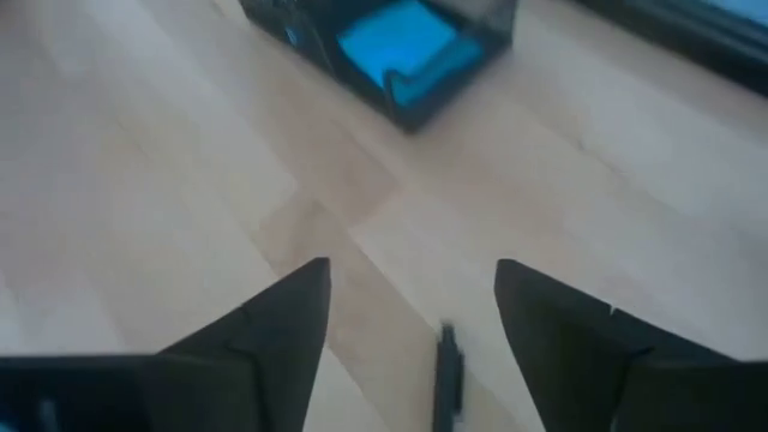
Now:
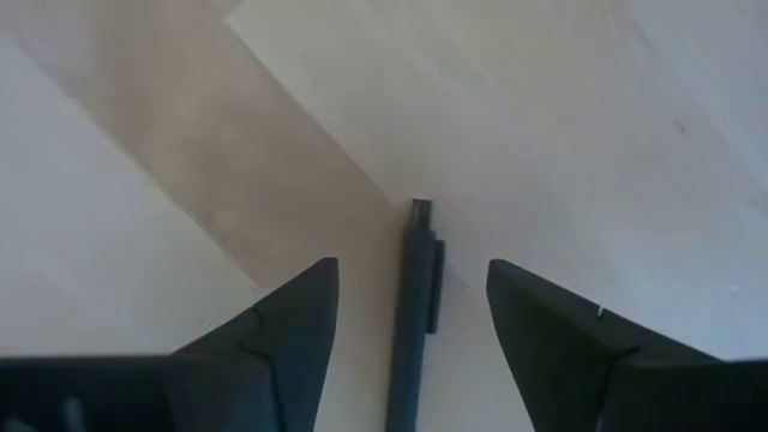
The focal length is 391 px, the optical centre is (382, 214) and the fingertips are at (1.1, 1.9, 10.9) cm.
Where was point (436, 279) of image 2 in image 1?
[459, 371]
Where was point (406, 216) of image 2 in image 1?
[439, 337]
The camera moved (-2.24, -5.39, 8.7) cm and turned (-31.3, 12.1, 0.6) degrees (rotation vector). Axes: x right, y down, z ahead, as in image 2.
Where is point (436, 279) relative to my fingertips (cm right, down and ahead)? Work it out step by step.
Match in image 1: (459, 371)
Lens distortion: small
With the camera's turn undone = (459, 371) rotated by (31.3, -12.1, -0.6) degrees = (372, 147)
Shift in y = 147 - 279 = -132 px
Pixels from centre = 147 - 214 = -67 px
Depth = (focal length · move down - pixels from centre · move ahead) / shift = (391 · (-5.39) - (-67) · 8.7) / (-132) = (-2107.49 - (-582.9)) / (-132) = -1524.59 / (-132) = 11.5 cm
Right of the camera = (x - centre x) · depth / focal length = (436 - 382) · 11.5 / 391 = 1.6 cm
Down from the camera = (y - centre y) · depth / focal length = (279 - 214) · 11.5 / 391 = 1.9 cm
From the fingertips = (right, down, depth) - fingertips = (1.6, 1.9, 11.5) - (1.1, 1.9, 10.9) = (0.5, 0.0, 0.6) cm
Between the fingers? maybe
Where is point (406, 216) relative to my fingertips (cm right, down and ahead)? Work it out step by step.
Match in image 1: (439, 337)
Lens distortion: small
With the camera's turn undone = (439, 337) rotated by (31.3, -12.1, -0.6) degrees = (354, 117)
Shift in y = 117 - 216 = -99 px
Pixels from centre = 117 - 214 = -97 px
Depth = (focal length · move down - pixels from centre · move ahead) / shift = (391 · (-5.39) - (-97) · 8.7) / (-99) = (-2107.49 - (-843.9)) / (-99) = -1263.59 / (-99) = 12.8 cm
Right of the camera = (x - centre x) · depth / focal length = (406 - 382) · 12.8 / 391 = 0.8 cm
Down from the camera = (y - centre y) · depth / focal length = (216 - 214) · 12.8 / 391 = 0.1 cm
From the fingertips = (right, down, depth) - fingertips = (0.8, 0.1, 12.8) - (1.1, 1.9, 10.9) = (-0.3, -1.8, 1.9) cm
Between the fingers? no
